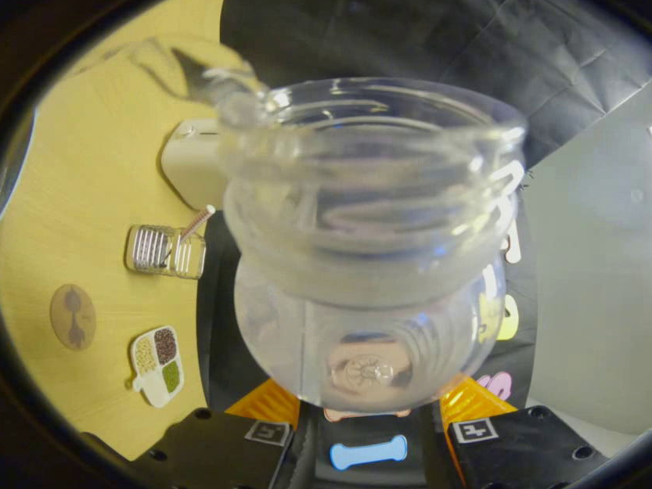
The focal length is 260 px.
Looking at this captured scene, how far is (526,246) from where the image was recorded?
98.0cm

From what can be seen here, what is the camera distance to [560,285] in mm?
1015

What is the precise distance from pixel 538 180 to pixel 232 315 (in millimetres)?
1906

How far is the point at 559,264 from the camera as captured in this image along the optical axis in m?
1.047

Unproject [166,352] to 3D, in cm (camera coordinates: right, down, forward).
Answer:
(-32.0, 22.3, 38.0)

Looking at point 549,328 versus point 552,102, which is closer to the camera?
point 552,102

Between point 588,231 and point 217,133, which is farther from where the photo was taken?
point 588,231

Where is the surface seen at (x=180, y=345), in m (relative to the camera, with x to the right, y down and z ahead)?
(-0.335, 0.241, 0.459)

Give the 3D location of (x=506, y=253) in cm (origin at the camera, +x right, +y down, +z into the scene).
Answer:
(79.2, 3.9, 93.8)

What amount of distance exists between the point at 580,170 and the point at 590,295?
0.855m

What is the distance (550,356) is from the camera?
963 millimetres

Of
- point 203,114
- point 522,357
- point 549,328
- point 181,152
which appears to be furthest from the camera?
point 549,328

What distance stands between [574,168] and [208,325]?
200.9cm

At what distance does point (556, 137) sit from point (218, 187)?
1566mm

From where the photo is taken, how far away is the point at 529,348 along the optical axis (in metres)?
0.776

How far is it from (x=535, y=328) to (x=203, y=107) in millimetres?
1525

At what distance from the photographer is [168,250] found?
14.47 inches

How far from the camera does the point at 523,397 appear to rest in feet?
2.229

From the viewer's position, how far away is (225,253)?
778 mm

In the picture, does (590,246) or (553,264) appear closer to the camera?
(590,246)

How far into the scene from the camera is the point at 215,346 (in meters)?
0.670

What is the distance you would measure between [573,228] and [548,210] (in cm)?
24.1

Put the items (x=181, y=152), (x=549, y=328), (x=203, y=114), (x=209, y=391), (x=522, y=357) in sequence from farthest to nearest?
(x=549, y=328) > (x=522, y=357) > (x=209, y=391) > (x=203, y=114) > (x=181, y=152)
